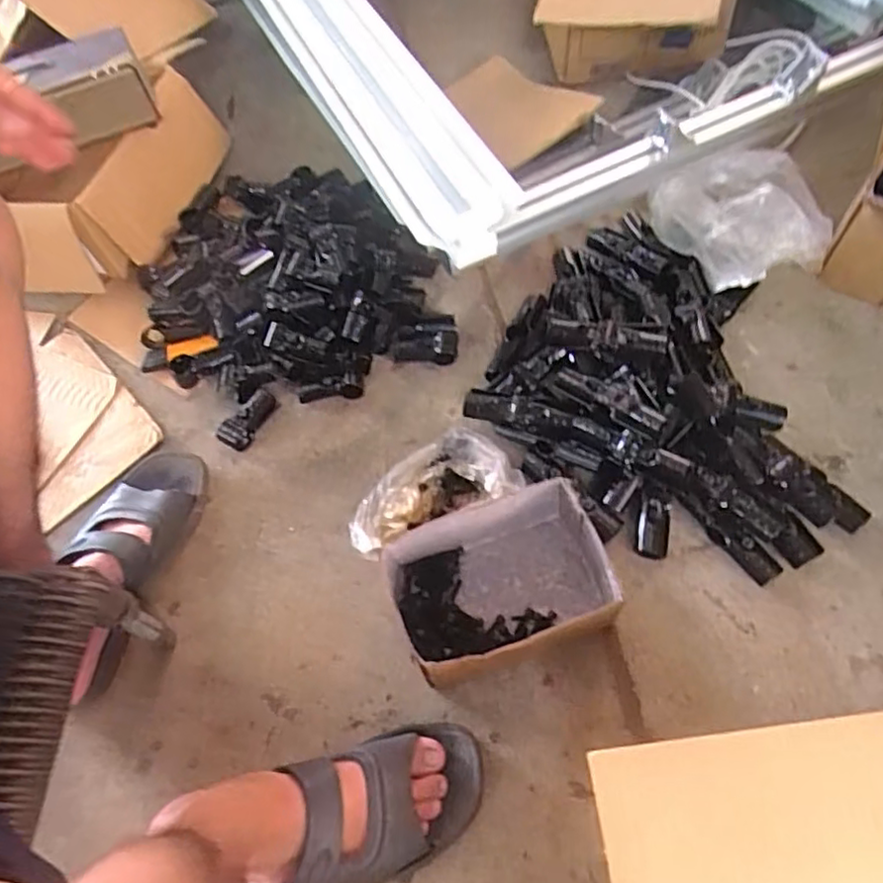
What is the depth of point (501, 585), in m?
0.580
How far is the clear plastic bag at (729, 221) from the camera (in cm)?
80.1
